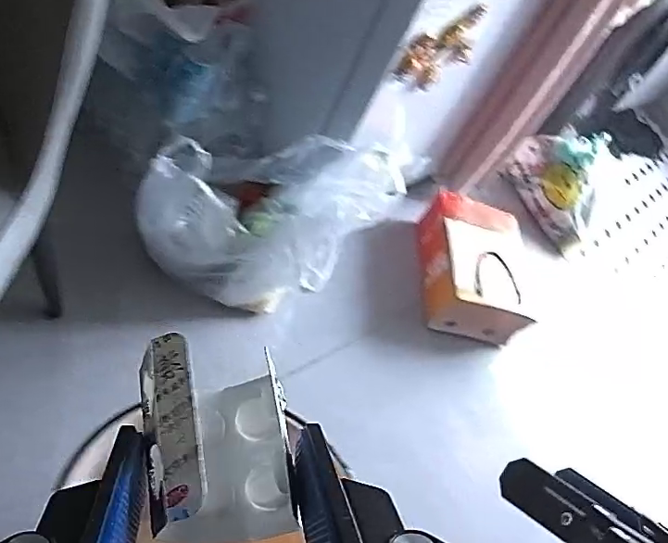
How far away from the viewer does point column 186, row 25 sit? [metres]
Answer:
0.765m.
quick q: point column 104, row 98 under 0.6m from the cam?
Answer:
Nope.
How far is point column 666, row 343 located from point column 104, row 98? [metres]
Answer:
1.569m.
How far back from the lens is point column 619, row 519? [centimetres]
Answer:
22.0cm.
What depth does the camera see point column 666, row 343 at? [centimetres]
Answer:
145.3cm.
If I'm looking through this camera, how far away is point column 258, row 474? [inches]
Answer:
4.3in.
